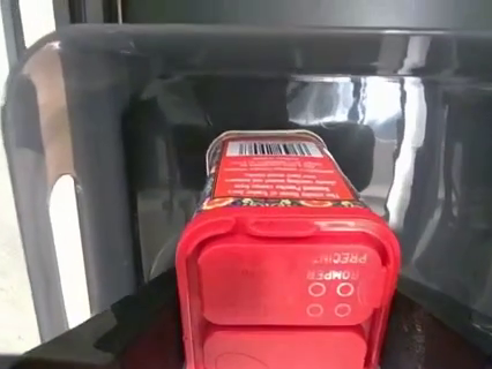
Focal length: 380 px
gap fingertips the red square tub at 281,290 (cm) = 3.3
